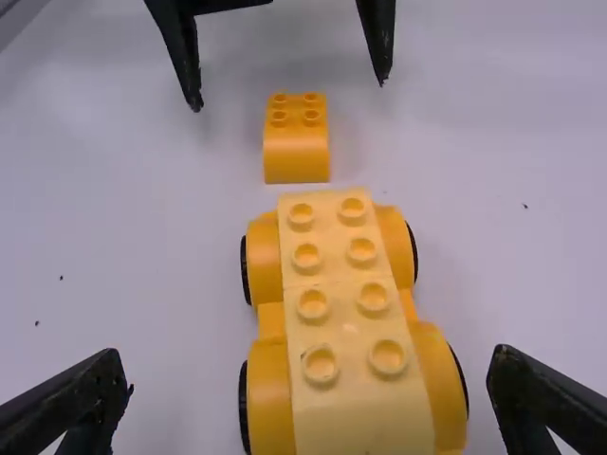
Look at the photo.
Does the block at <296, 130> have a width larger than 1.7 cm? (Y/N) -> Y.
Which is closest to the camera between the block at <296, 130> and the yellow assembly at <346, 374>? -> The yellow assembly.
